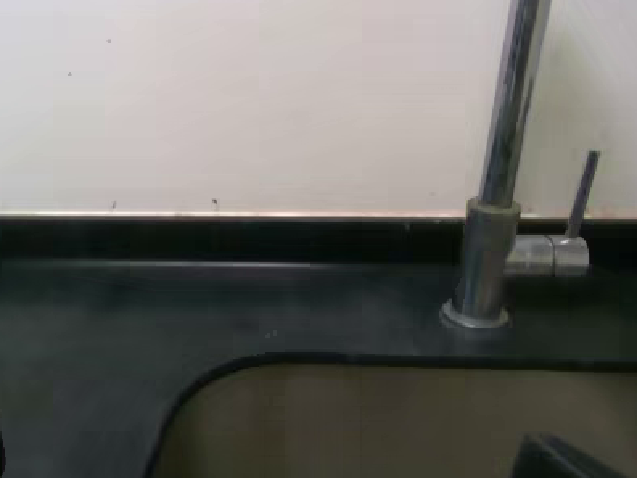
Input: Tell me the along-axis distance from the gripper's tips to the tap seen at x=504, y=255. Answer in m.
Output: 0.270 metres ahead.
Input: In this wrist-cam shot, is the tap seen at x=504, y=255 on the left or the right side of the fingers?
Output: The answer is right.
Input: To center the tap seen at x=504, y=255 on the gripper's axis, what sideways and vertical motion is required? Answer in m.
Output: Move 0.173 metres to the right and 0.098 metres down.
